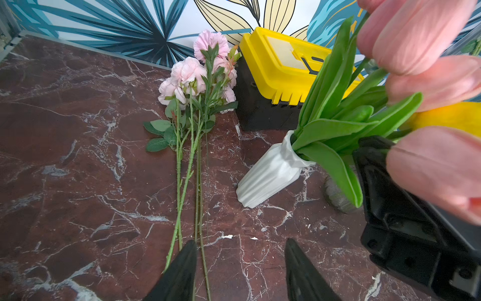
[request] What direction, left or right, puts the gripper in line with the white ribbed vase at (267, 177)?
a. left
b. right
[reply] b
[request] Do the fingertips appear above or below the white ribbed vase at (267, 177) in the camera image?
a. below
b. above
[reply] a
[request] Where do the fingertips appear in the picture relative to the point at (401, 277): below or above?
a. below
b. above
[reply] b
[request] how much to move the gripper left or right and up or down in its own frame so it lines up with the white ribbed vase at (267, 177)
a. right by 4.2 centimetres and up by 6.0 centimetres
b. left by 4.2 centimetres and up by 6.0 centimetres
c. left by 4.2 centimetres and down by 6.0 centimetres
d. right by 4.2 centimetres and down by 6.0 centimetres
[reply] d
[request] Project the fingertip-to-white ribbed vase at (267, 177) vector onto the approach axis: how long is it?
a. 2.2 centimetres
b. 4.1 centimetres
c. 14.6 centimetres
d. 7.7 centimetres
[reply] c
